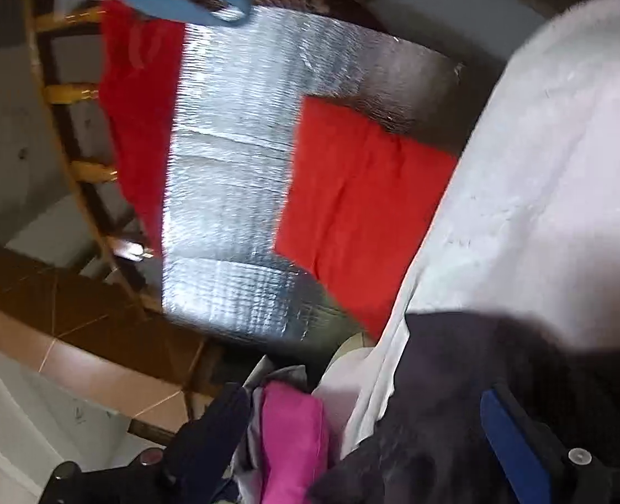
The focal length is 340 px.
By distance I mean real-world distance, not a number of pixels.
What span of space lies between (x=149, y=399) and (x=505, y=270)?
1185 mm

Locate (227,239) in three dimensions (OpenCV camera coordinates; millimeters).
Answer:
(-224, -36, 907)

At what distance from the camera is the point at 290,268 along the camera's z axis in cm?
94.0

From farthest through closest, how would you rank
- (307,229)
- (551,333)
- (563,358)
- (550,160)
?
1. (307,229)
2. (550,160)
3. (551,333)
4. (563,358)

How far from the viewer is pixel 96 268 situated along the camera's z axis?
2795 mm

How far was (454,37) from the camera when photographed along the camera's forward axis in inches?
22.50

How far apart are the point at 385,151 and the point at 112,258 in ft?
3.240

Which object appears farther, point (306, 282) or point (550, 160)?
point (306, 282)

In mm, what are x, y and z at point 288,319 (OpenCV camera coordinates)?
(-68, 205, 1031)

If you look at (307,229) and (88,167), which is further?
(88,167)

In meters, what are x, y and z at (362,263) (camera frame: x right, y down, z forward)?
(0.098, 0.021, 0.632)

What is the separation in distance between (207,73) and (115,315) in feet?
3.077

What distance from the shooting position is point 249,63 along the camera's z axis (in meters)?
0.656

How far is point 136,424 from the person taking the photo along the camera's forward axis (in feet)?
12.833

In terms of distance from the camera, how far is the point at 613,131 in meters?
0.150

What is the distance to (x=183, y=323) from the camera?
106.5cm

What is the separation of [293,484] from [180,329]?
846mm

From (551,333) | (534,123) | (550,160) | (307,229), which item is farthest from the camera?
(307,229)

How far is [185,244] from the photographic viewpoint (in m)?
0.922

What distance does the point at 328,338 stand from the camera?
1.058 metres

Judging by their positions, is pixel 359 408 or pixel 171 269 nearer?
pixel 359 408

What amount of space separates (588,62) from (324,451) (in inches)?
23.84

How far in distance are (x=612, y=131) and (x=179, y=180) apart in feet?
2.843
